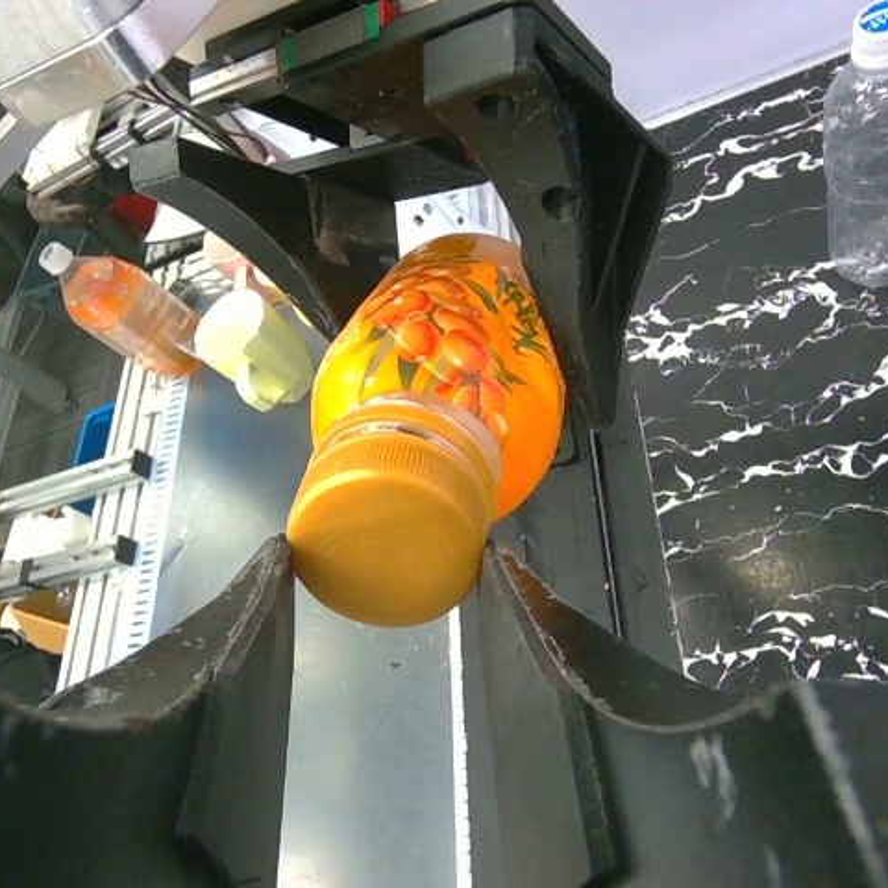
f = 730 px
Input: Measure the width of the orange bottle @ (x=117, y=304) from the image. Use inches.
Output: about 3.6in
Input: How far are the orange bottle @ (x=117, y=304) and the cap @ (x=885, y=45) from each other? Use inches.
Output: about 27.5in
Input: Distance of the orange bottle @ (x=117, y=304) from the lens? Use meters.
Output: about 0.785m
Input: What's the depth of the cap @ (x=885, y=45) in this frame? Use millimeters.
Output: about 385mm
